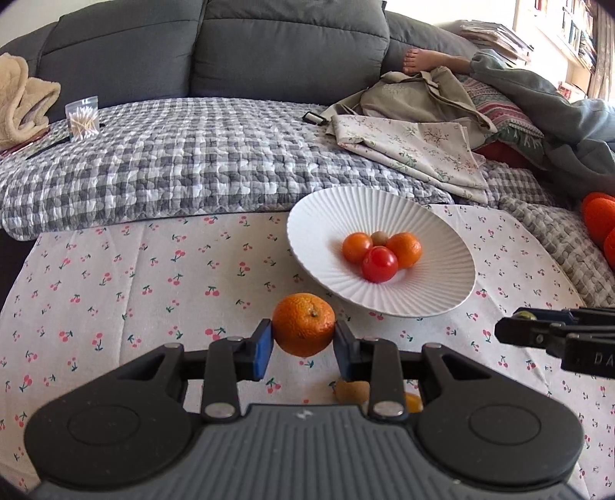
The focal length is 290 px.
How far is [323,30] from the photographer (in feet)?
2.186

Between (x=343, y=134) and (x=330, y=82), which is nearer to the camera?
(x=343, y=134)

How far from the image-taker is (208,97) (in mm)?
705

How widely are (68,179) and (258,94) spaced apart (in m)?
0.587

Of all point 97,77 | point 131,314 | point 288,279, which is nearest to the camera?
point 131,314

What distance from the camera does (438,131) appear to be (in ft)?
1.789

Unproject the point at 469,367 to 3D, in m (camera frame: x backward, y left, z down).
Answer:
(-0.075, -0.053, 0.035)

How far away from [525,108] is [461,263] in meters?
0.631

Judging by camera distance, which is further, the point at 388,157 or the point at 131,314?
the point at 388,157

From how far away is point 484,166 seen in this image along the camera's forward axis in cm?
53.7

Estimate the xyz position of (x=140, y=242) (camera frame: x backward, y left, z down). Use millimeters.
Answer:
(-304, 196, -19)

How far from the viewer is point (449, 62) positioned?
621 mm

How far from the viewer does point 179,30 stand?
0.592m

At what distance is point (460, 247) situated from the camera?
31.3cm

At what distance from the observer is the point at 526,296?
1.022 ft

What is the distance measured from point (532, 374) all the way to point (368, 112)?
66.7 centimetres

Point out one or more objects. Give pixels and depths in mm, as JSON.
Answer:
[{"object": "dimpled skin", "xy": [303, 324], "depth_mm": 140}, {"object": "ribbed white ceramic plate", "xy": [434, 292], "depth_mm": 269}, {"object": "red tomato", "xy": [379, 264], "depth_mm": 283}, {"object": "small brown fruit", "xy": [351, 391], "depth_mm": 191}, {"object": "cherry-print white tablecloth", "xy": [115, 277], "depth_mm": 261}]

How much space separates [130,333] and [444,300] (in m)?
0.294
